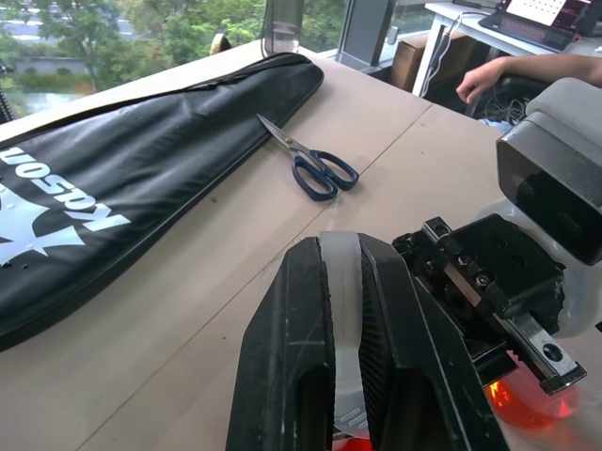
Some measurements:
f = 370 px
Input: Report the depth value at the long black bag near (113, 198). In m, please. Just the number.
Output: 0.347
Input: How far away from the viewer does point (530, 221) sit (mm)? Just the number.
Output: 151
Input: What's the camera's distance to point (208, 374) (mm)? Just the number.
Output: 277
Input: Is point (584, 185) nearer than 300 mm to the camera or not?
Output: yes
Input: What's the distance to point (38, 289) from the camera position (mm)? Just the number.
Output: 283
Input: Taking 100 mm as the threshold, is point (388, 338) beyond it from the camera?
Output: no
